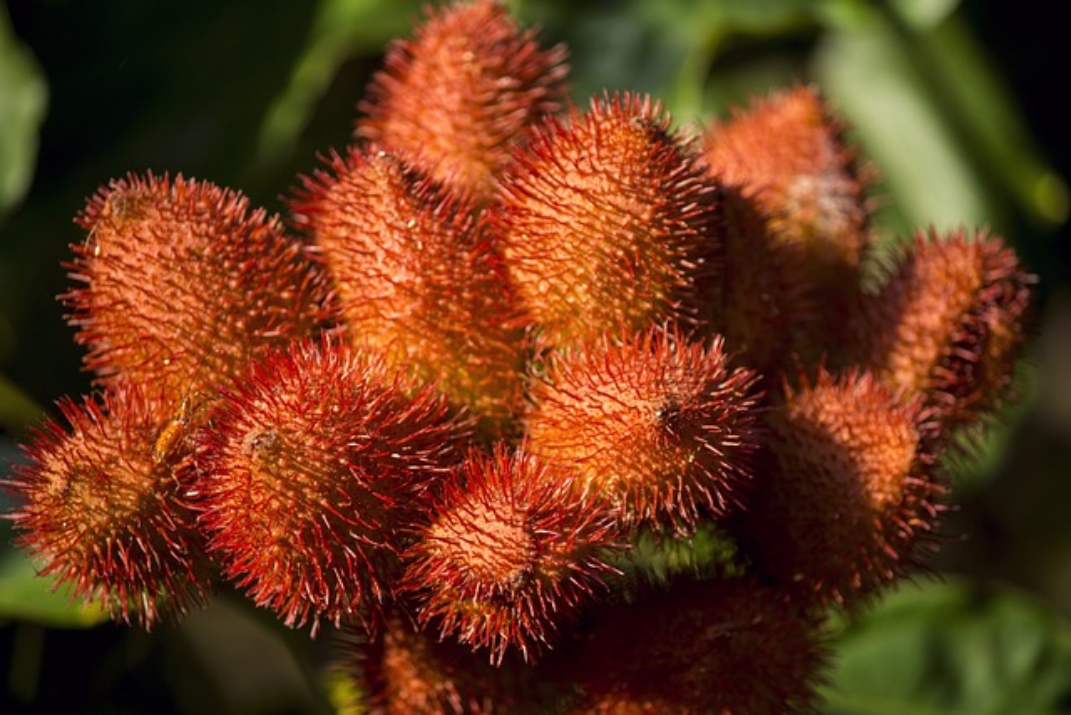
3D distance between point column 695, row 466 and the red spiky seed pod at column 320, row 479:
0.05 metres
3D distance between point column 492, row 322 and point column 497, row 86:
0.04 metres
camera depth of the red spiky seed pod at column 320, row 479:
0.27 metres
